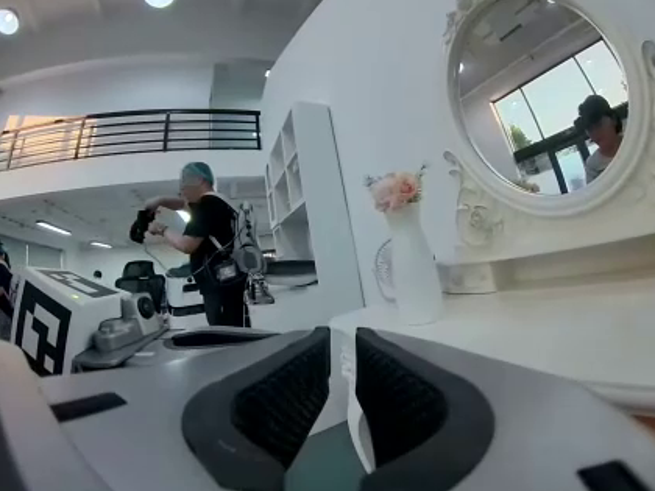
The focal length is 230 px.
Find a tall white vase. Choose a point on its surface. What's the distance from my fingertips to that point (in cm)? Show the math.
Where the fingertips would meet: at (322, 321), depth ~ 10.7 cm
Tall white vase: at (415, 275), depth ~ 42.6 cm
Ahead = object depth - fingertip depth = 42.6 - 10.7 = 31.9 cm
Right of the fingertips ~ 15.7 cm
Down from the fingertips ~ 6.8 cm
Straight-line distance = sqrt(ahead**2 + right**2 + down**2) = sqrt(31.9**2 + 15.7**2 + 6.8**2) = 36.2 cm
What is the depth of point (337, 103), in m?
1.314
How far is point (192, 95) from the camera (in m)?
3.508
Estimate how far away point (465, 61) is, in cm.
59.2
